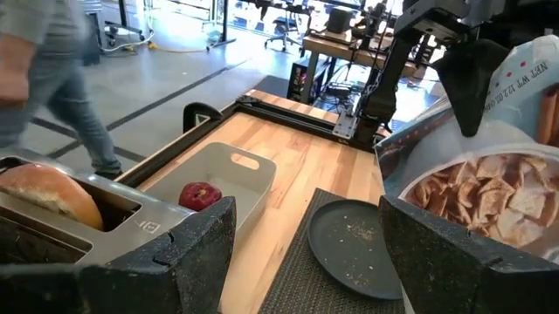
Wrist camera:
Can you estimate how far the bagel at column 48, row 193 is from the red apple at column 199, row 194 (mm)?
About 210 millimetres, straight-line.
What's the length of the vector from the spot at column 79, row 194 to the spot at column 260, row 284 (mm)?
It's about 267 millimetres.
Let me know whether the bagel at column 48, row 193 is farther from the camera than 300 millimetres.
No
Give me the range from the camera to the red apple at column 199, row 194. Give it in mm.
Close to 408 millimetres.
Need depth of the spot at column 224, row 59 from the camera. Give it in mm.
Close to 4027 millimetres.
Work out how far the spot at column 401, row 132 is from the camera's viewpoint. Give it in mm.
Looks like 338 millimetres.
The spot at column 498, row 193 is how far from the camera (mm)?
227 millimetres, roughly.
